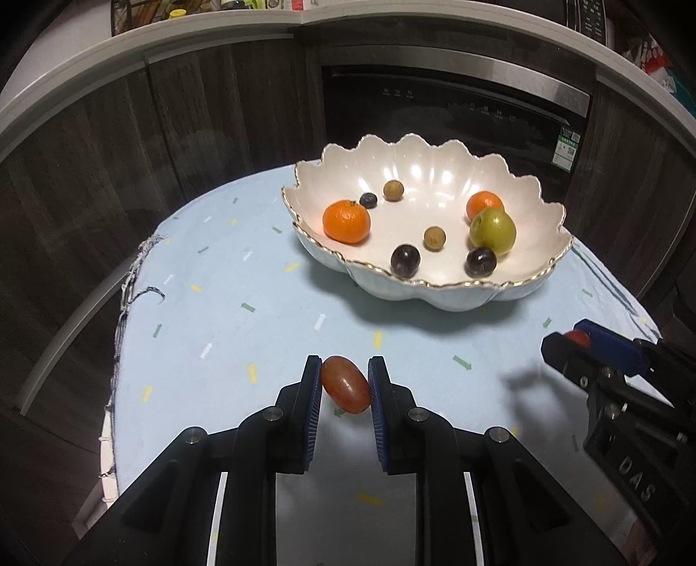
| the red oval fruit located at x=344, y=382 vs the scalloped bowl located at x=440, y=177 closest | the red oval fruit |
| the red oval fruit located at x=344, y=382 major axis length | 1 in |
